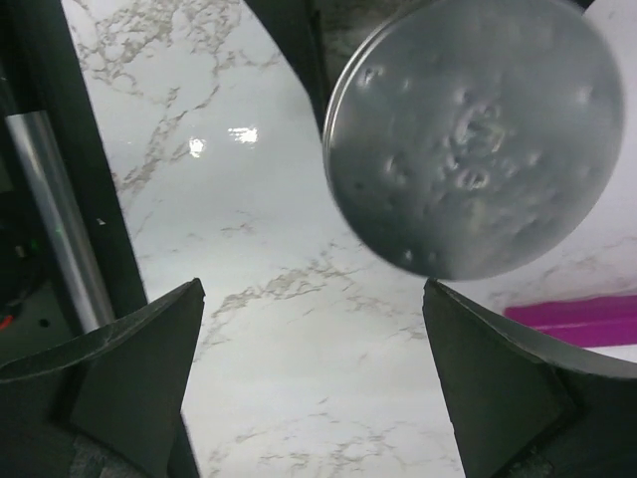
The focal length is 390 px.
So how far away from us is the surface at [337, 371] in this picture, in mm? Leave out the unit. 266
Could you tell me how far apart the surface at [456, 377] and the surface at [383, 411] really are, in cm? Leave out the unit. 18.2
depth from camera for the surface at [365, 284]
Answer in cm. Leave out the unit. 24.1
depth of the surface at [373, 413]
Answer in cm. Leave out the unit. 27.8
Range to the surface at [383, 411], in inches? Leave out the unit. 10.9
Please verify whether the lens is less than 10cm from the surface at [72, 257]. Nope
